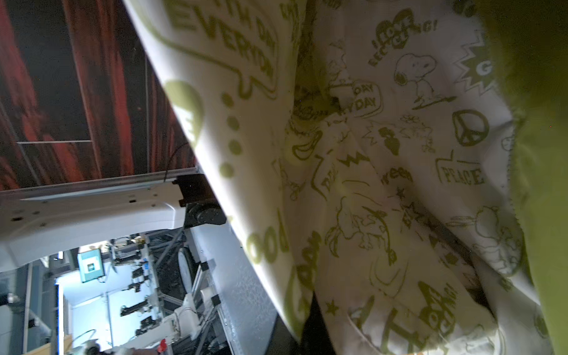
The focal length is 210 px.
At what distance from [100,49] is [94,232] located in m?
0.358

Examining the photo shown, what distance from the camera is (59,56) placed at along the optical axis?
0.411 meters

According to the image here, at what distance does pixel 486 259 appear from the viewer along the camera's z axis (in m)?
0.146

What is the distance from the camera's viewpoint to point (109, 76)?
46.9 centimetres

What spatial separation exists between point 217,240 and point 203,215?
1.224 ft

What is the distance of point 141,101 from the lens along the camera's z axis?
535mm

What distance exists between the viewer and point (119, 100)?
0.508 metres

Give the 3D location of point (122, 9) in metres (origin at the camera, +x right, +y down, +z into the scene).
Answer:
(-0.303, -0.296, 0.405)

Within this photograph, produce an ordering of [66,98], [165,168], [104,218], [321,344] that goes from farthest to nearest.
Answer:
1. [165,168]
2. [66,98]
3. [104,218]
4. [321,344]

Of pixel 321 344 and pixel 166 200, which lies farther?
pixel 166 200

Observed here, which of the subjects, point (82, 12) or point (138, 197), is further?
point (82, 12)

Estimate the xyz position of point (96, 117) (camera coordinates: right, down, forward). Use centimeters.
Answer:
(-43.4, -13.2, 51.0)

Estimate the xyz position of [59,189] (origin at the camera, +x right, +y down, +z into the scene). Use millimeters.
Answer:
(-587, 28, 588)

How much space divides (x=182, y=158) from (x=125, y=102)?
0.234 m

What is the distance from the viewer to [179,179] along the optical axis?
0.376 metres

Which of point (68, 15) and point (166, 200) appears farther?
point (68, 15)

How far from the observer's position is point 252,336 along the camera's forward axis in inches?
22.43

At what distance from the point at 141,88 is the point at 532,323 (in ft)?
2.285

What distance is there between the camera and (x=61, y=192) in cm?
59.2

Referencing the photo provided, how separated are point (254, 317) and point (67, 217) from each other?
1.453 feet

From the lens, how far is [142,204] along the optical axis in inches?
12.27

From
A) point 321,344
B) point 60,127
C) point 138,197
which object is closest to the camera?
point 321,344

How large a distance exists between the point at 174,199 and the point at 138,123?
0.354 metres
